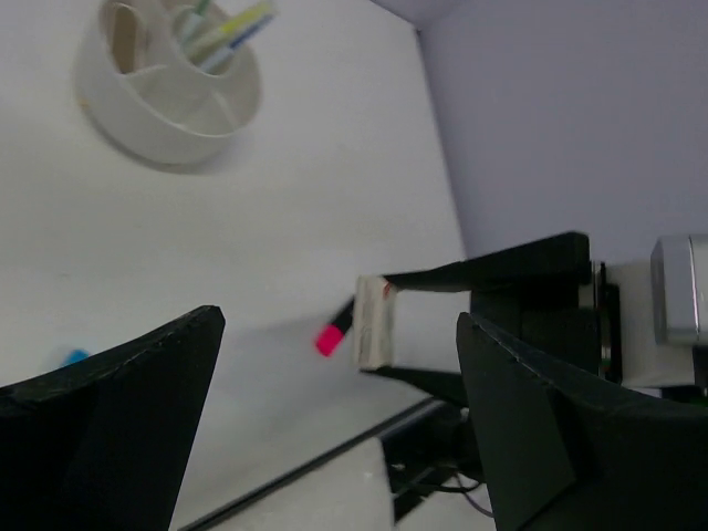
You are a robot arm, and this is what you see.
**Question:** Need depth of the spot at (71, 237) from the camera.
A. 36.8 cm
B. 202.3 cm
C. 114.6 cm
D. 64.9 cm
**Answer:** A

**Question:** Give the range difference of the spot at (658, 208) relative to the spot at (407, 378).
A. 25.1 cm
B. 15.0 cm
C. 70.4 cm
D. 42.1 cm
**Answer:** D

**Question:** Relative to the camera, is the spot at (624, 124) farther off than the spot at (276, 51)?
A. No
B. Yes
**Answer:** B

